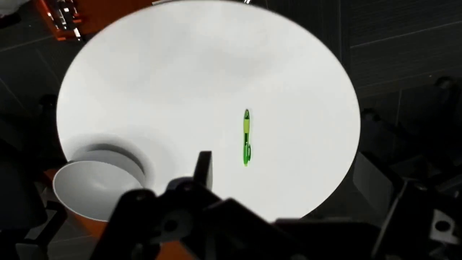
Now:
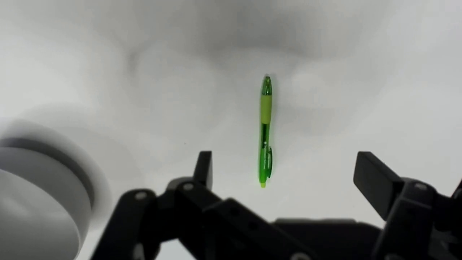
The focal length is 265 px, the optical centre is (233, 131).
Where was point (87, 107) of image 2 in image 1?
[145, 126]
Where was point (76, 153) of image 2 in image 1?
[135, 151]
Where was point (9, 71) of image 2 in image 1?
[102, 108]
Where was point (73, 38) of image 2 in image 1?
[142, 92]
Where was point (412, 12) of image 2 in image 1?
[317, 79]
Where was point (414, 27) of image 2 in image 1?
[319, 86]
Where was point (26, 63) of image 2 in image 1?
[113, 104]
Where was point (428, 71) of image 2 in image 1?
[328, 105]
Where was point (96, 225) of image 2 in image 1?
hidden
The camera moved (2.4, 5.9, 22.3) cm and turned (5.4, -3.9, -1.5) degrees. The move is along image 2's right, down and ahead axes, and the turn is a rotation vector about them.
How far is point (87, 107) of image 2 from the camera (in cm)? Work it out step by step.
Match in image 1: (145, 126)
Lens distortion: small
Without the rotation = (145, 126) rotated by (-5.4, 3.9, 1.5) degrees = (164, 149)
Disparity in x = 164 - 87 = 77 px
Pixels from centre = 164 - 233 = -69 px
Depth = (focal length * move right - pixels from centre * move ahead) / disparity = (265 * 2.4 - (-69) * 22.3) / 77 = (636 - (-1538.7)) / 77 = 2174.7 / 77 = 28.2 cm
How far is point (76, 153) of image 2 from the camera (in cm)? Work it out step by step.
Match in image 1: (135, 151)
Lens distortion: small
Without the rotation = (135, 151) rotated by (-5.4, 3.9, 1.5) degrees = (153, 173)
Disparity in x = 153 - 76 = 77 px
Pixels from centre = 153 - 233 = -80 px
Depth = (focal length * move right - pixels from centre * move ahead) / disparity = (265 * 2.4 - (-80) * 22.3) / 77 = (636 - (-1784)) / 77 = 2420 / 77 = 31.4 cm
